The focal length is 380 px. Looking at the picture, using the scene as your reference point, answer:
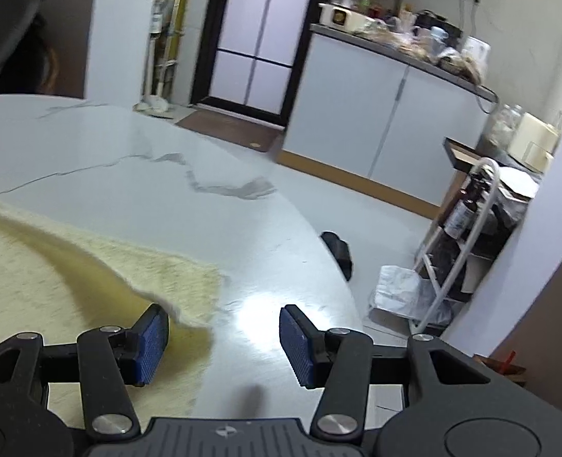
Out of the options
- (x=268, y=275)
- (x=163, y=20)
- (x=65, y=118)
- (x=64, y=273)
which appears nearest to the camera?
(x=64, y=273)

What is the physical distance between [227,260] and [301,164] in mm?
1846

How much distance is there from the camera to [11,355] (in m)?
0.07

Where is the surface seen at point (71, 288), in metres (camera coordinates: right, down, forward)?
(-0.104, 0.030, 0.169)

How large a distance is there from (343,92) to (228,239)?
1.72 meters

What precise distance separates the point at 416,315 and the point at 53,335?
4.124 ft

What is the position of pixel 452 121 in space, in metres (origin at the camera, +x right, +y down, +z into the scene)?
(0.877, -0.526, 1.746)

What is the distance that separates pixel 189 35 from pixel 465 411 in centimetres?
258.0

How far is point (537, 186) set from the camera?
3.321 feet

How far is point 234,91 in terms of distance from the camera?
2435 millimetres

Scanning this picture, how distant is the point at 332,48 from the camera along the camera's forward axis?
168.4cm

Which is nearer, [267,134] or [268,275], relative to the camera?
[268,275]

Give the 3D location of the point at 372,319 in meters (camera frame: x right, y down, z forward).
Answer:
(0.325, 0.315, 1.293)

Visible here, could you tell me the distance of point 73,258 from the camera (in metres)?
0.18

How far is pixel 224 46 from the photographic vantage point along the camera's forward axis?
227.0cm

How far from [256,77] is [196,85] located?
16.20 inches

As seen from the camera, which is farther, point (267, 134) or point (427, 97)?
point (267, 134)

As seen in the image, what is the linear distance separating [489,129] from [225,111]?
170.3cm

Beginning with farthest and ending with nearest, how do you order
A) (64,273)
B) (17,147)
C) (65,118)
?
(65,118) > (17,147) > (64,273)

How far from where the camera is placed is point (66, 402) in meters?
0.12

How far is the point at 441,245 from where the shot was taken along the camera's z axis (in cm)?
120.9

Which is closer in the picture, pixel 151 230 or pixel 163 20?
pixel 151 230

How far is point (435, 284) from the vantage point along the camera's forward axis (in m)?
1.18
